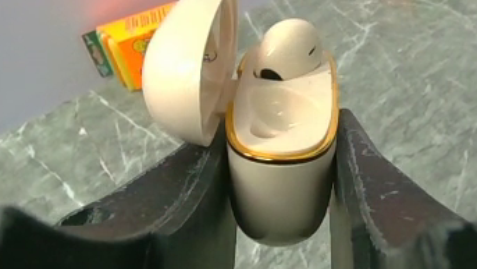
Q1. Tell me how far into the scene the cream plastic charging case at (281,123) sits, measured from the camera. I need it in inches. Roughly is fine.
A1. 4 inches

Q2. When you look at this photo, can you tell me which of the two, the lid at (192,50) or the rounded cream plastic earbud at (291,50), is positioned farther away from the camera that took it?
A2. The rounded cream plastic earbud

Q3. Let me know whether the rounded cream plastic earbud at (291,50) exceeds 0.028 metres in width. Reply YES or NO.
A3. NO

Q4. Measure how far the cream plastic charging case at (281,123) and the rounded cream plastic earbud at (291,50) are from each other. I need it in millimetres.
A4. 20 millimetres

